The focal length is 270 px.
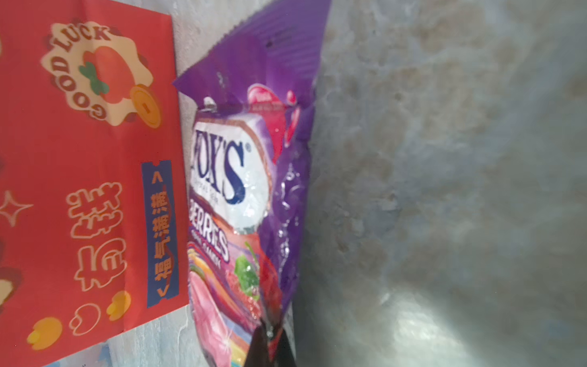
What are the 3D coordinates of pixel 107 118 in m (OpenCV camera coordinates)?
(-0.109, -0.036, 0.150)

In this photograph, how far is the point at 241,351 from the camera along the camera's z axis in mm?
106

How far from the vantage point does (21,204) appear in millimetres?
119

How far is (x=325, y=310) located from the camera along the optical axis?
5.17 inches

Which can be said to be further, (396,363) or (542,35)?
(396,363)

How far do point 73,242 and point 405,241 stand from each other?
0.527 ft

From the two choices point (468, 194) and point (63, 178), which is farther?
point (63, 178)

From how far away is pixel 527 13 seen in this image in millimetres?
75

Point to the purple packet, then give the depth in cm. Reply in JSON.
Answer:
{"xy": [282, 155], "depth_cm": 9.0}

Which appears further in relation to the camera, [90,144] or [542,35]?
[90,144]

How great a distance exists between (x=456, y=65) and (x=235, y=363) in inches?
5.11

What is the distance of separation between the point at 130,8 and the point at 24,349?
0.627ft

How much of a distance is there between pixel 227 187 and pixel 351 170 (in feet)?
0.168

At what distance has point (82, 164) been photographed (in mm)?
138

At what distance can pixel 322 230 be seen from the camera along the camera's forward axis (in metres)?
0.126

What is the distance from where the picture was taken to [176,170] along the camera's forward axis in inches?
7.23

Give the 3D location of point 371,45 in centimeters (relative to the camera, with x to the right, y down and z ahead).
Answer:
(2.8, -4.7, 10.2)

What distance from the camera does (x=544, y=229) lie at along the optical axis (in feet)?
0.257
